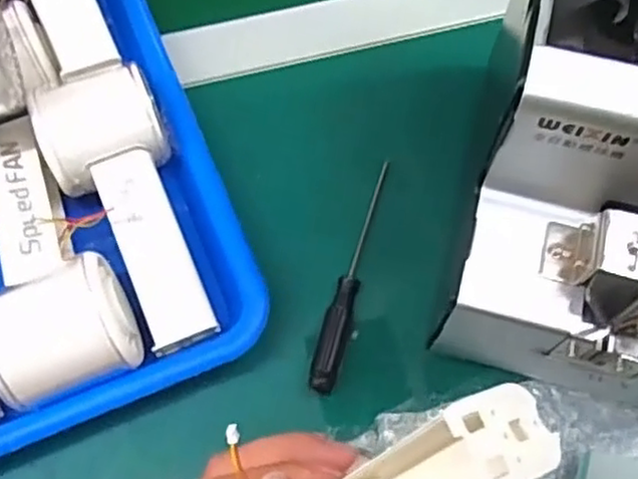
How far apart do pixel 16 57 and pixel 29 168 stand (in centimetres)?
5.6

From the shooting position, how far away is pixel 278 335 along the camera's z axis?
35.8 centimetres

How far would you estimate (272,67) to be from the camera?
41.6cm

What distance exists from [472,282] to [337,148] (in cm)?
14.5

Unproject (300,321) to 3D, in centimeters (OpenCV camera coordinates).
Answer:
(-1.0, 4.2, 36.1)

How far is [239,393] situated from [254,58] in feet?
0.64

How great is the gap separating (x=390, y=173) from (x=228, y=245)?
0.10 meters

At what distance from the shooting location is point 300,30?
42.9 cm

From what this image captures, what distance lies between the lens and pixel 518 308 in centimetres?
28.4

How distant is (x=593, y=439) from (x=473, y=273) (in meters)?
0.11

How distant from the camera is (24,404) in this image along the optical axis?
1.024 ft

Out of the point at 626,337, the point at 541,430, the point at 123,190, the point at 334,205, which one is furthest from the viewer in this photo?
the point at 334,205

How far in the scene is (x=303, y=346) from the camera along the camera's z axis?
1.169ft

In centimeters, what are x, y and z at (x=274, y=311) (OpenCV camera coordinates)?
(-2.3, 3.7, 36.2)

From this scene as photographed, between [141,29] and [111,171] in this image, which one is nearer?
[111,171]

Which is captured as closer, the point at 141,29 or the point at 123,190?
the point at 123,190

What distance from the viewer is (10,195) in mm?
352

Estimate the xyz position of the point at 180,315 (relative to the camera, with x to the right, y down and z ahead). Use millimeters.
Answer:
(-66, 36, 334)

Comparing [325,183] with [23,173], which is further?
[325,183]

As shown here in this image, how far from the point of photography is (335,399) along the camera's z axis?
1.160 feet

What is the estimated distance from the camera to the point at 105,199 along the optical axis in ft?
1.13

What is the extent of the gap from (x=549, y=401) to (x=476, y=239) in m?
0.10

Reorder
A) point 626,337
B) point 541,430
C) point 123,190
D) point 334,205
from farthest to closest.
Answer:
point 334,205, point 123,190, point 626,337, point 541,430
